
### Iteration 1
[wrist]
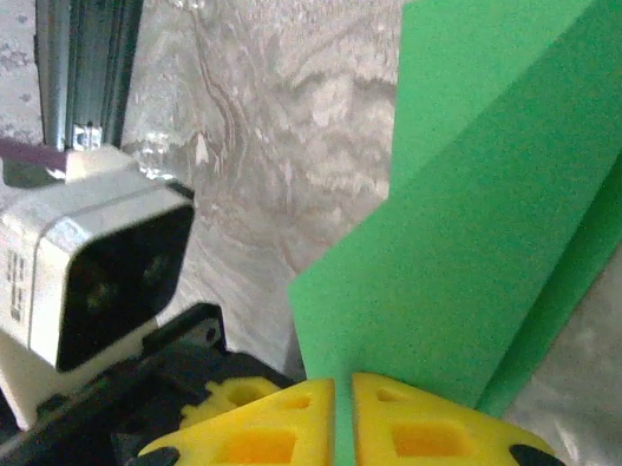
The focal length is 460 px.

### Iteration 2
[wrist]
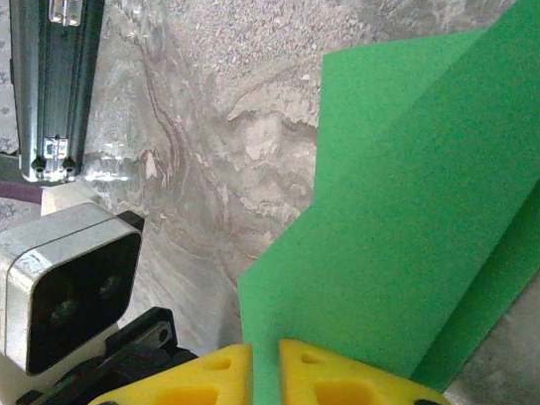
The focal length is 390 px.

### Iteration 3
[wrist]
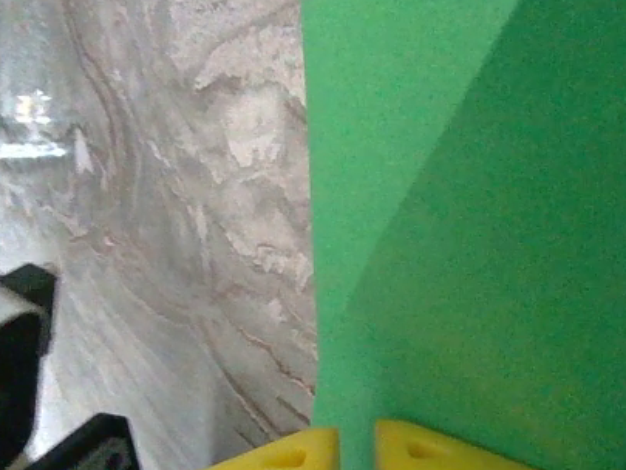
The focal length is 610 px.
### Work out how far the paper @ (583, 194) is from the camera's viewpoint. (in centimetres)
6.2 centimetres.

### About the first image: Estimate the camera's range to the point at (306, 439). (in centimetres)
6.8 centimetres.

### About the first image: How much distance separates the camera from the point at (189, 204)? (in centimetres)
13.3 centimetres.

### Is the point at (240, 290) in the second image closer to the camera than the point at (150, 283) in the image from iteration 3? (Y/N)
Y.

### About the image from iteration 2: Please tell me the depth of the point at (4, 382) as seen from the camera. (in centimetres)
12.8 centimetres.

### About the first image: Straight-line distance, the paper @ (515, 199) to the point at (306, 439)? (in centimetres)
5.2 centimetres.

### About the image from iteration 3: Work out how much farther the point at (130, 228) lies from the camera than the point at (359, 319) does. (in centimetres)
10.2 centimetres.

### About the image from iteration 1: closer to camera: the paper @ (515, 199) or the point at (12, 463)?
The paper @ (515, 199).

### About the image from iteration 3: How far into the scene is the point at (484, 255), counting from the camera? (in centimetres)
7.4 centimetres.

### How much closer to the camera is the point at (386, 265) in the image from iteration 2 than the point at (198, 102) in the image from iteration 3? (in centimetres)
6.8 centimetres.

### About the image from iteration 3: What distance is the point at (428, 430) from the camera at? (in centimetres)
8.7 centimetres.

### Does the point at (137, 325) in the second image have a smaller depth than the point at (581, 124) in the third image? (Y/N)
N.

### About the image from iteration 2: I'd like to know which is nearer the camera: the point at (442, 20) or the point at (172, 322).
The point at (442, 20).

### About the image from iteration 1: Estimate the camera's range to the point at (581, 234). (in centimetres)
8.1 centimetres.

